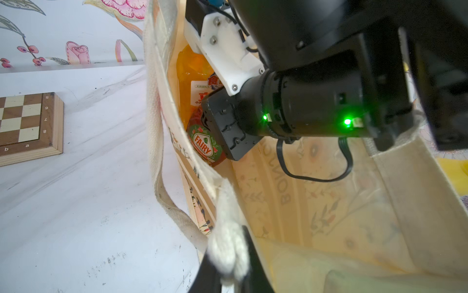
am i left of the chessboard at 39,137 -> No
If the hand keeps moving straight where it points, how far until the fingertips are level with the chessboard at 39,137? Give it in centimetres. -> I'd say 20.0 cm.
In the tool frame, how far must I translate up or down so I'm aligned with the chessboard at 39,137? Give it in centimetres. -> It's 3.6 cm down in the gripper's frame.
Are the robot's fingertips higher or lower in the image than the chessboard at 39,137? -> In the image, the robot's fingertips appear lower than the chessboard at 39,137.
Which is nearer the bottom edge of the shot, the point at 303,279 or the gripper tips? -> The point at 303,279 is closer to the bottom edge than the gripper tips.
